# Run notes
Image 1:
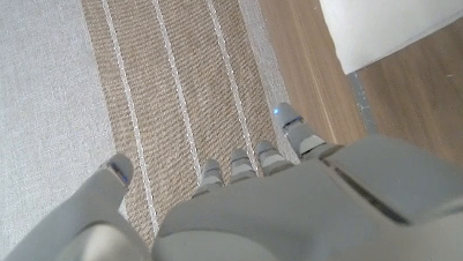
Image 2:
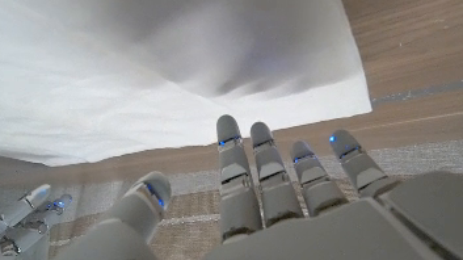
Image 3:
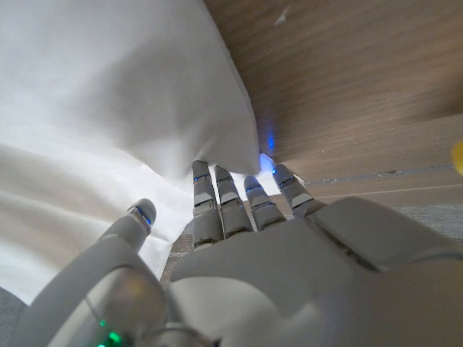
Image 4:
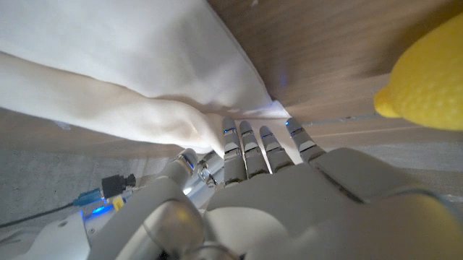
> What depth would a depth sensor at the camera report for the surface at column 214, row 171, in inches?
11.0
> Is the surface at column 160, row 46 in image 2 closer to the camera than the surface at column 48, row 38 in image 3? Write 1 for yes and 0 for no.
0
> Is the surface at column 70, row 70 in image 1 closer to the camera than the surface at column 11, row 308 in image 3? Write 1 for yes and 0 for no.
1
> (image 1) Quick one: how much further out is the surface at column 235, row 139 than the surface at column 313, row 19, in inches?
8.5
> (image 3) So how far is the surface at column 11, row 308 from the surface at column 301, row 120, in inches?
42.4
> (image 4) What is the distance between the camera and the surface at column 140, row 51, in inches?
4.5
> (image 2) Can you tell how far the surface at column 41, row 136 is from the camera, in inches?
12.5
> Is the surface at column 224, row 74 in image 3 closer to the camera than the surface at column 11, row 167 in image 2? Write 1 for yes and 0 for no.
1
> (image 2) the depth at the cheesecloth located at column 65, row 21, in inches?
5.5
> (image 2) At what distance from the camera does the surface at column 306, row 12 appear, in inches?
5.6
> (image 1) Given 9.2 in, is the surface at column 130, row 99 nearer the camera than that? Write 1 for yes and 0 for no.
0
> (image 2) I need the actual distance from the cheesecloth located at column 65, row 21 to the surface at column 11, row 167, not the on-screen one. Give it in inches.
20.0
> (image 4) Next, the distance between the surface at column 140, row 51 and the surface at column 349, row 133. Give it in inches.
14.7
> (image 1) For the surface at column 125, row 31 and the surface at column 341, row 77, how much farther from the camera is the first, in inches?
9.4
